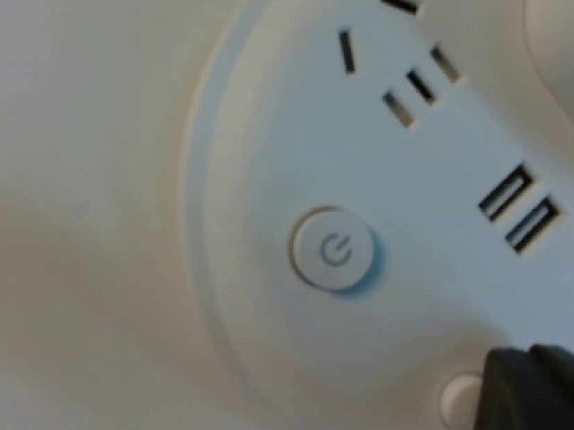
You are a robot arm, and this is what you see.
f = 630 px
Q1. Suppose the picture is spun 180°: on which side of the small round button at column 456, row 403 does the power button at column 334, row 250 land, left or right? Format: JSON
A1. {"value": "right"}

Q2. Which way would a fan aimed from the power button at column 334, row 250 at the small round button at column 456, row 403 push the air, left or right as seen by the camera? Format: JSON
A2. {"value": "right"}

